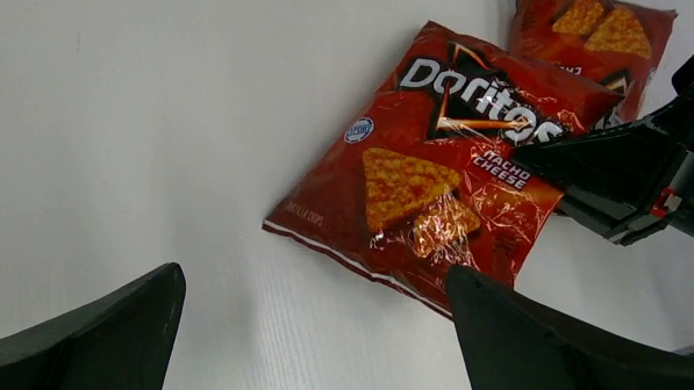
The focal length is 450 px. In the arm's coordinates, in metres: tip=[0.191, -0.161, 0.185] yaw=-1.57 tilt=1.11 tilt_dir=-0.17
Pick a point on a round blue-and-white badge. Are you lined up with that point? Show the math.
Round blue-and-white badge: pixel (362, 128)
Spot straight below the gripper: (239, 300)
Offset right in the image: about 0.076 m
Offset up in the image: about 0.122 m
Image right, in the arm's axes = (cos(yaw), sin(yaw)) = (cos(-1.57), sin(-1.57)) = (0.001, -1.000)
Image up, in the arm's axes = (-sin(yaw), cos(yaw)) = (1.000, 0.001)
Move = offset right * image right + offset up * image up = 0.076 * (0.001, -1.000) + 0.122 * (1.000, 0.001) = (0.122, -0.076) m
New position = tip + move = (0.191, -0.161) + (0.122, -0.076) = (0.313, -0.237) m
Length of the move = sqrt(0.122^2 + (-0.076)^2) = 0.144 m
Lined up (within 0.02 m)? 0.144 >= 0.02, so no
